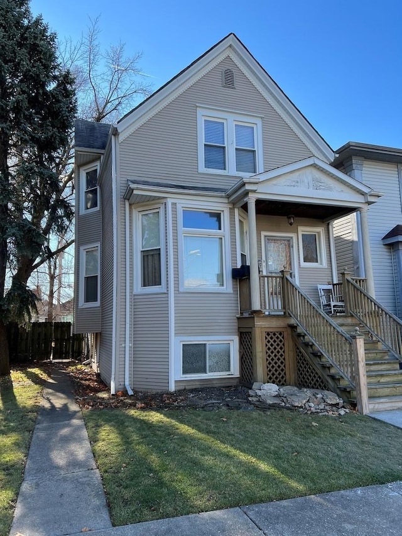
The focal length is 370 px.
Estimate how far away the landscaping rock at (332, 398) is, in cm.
675.0
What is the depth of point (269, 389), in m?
7.438
